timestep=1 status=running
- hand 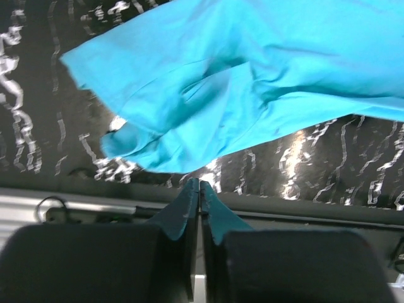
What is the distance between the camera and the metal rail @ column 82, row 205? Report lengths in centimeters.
36.3
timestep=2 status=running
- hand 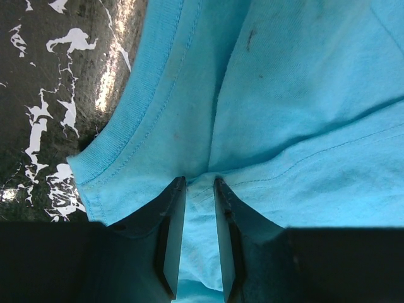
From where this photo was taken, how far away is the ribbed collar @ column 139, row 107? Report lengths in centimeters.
12.6
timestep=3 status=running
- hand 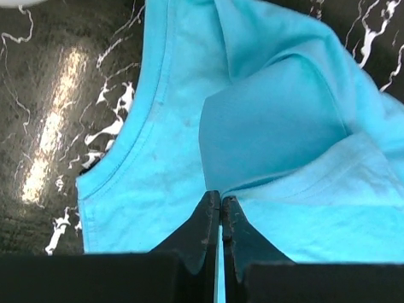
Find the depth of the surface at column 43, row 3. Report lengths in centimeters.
23.5
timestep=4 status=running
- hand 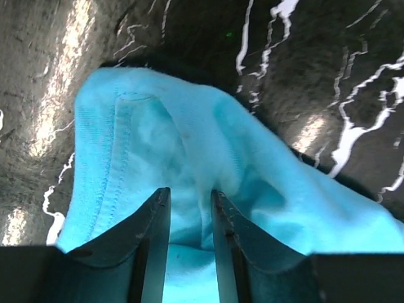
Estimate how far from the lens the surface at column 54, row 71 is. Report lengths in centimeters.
12.7
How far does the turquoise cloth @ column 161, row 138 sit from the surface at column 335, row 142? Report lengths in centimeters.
8.2
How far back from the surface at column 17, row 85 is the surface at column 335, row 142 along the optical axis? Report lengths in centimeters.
2.3
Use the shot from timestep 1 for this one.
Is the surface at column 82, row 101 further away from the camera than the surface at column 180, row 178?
no
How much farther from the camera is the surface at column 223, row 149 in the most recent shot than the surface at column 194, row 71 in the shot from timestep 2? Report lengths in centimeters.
2.4
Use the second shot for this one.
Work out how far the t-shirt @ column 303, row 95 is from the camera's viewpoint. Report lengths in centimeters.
12.0
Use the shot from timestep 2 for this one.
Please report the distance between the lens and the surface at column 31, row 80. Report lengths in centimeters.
12.0
